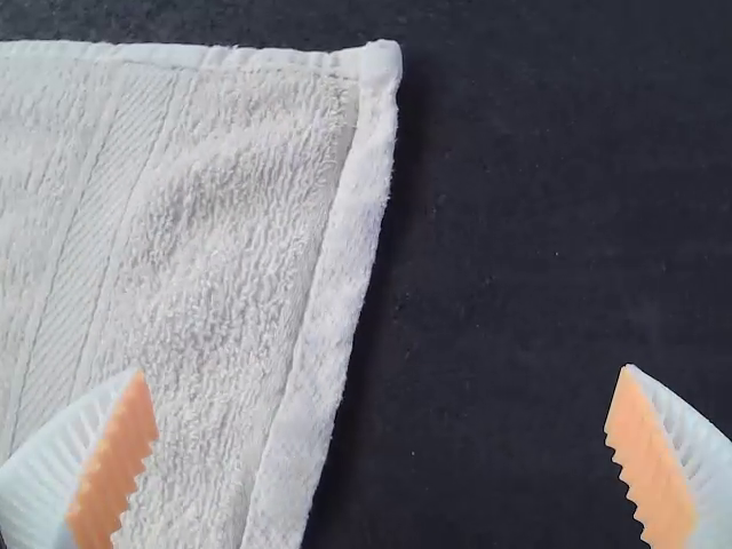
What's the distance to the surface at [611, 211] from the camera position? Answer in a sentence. Judging by eye, the surface at [611, 211] is 16.6 centimetres from the camera.
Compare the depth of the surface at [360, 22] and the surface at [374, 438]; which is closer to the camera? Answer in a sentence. Measured from the camera, the closer of the surface at [360, 22] and the surface at [374, 438] is the surface at [374, 438].
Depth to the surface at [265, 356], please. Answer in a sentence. The distance from the camera to the surface at [265, 356] is 15.6 centimetres.
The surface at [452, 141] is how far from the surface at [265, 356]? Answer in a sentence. The surface at [265, 356] and the surface at [452, 141] sit about 7.8 centimetres from each other.
